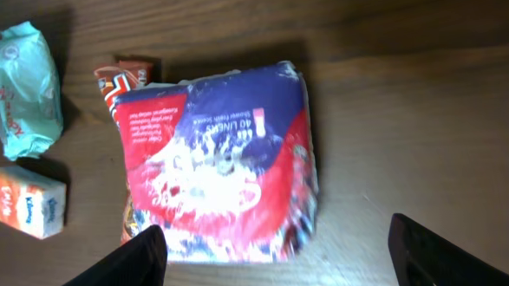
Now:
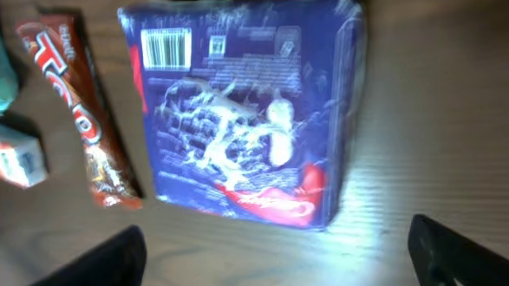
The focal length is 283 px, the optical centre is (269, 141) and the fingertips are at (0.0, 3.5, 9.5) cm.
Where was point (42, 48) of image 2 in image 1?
[117, 88]
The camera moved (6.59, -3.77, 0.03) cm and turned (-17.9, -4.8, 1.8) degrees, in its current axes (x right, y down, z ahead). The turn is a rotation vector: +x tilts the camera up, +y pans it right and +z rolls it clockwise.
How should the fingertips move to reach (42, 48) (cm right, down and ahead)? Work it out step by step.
Match in image 1: (117, 88)
Lens distortion: small
Corrected for the turn = (117, 88) rotated by (17.9, 4.8, -1.8) degrees = (128, -3)
Parallax in x = 128 - 42 = 86 px
Pixels from centre = 128 - 269 = -141 px
Depth = (focal length · move right - pixels from centre · move ahead) / parallax = (283 · 6.59 - (-141) · 0.03) / 86 = (1864.97 - (-4.23)) / 86 = 1869.2 / 86 = 21.7 cm
Right of the camera ≈ -17.7 cm
Down from the camera ≈ -7.2 cm
Offset = (right, down, depth) - fingertips = (-17.7, -7.2, 21.7) - (0.0, 3.5, 9.5) = (-17.7, -10.7, 12.2) cm
Between the fingers? no
